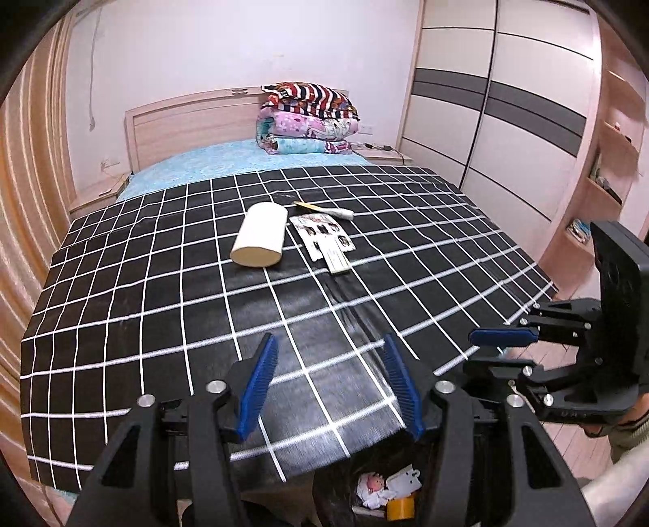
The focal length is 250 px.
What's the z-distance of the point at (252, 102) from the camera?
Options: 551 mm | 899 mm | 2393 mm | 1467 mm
1467 mm
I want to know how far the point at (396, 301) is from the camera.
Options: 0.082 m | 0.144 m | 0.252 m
0.252 m
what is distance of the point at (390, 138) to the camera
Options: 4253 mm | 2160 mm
2160 mm
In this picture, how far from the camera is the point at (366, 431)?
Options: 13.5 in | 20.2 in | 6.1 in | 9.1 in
6.1 in
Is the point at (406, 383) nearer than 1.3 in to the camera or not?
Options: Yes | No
No
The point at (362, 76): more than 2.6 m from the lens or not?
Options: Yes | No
No
